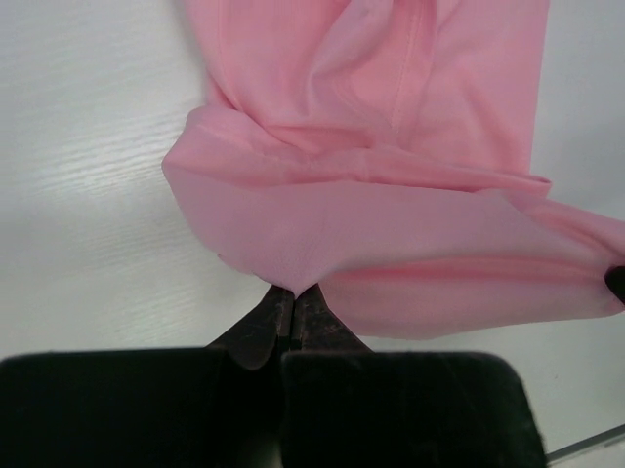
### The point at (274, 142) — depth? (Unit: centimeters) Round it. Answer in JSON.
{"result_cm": 23}

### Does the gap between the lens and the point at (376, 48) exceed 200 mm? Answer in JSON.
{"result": true}

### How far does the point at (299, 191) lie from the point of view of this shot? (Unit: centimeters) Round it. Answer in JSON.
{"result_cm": 21}

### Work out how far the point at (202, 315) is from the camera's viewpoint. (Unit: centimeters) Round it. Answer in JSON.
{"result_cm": 26}

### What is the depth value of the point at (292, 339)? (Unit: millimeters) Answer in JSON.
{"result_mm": 84}

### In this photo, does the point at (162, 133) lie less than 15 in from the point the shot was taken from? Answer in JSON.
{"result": true}

